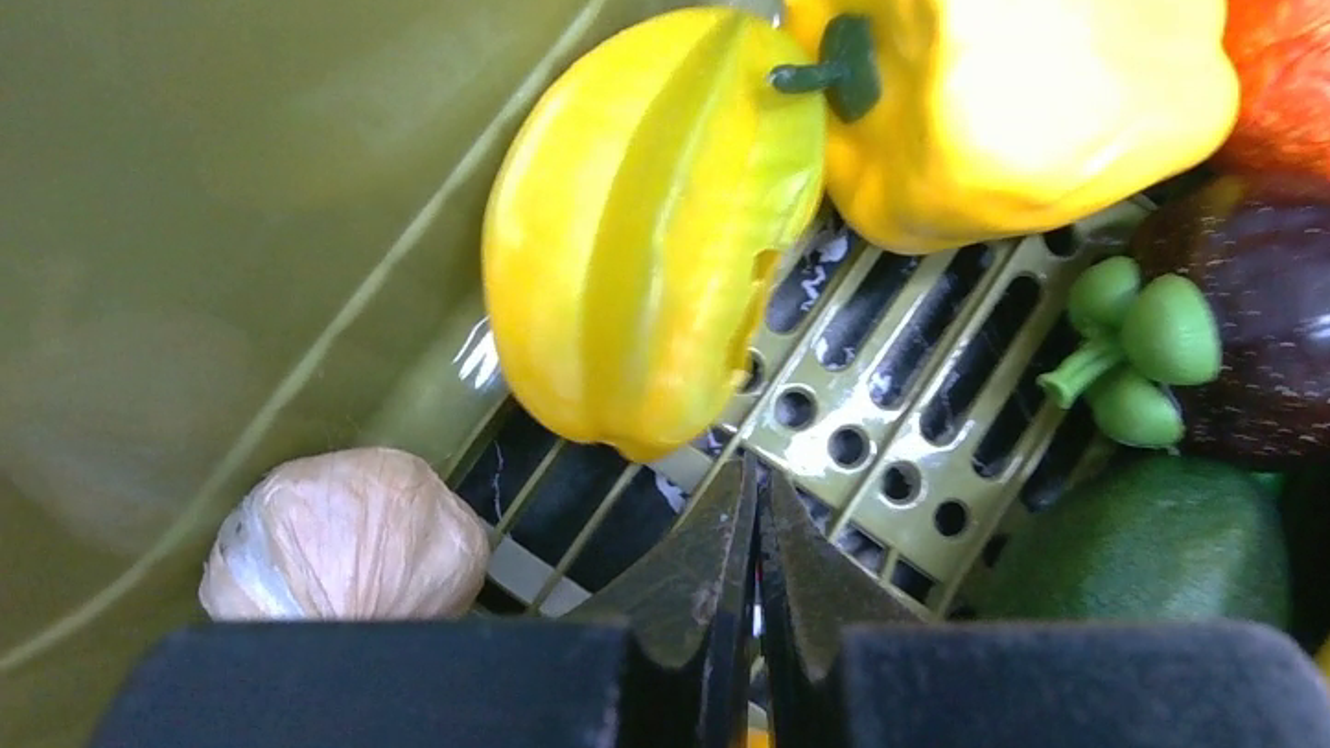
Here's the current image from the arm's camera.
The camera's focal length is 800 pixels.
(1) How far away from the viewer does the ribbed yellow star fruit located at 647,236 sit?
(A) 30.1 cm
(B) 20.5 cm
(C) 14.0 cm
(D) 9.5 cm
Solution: (C)
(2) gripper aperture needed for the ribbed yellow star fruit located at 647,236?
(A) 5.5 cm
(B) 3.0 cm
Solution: (A)
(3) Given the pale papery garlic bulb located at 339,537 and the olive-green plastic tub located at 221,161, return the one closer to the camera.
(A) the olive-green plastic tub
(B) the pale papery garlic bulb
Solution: (A)
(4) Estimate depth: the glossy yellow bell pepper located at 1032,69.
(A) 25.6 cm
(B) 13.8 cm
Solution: (B)
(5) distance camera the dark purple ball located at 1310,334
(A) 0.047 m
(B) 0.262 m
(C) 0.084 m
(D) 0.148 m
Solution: (D)
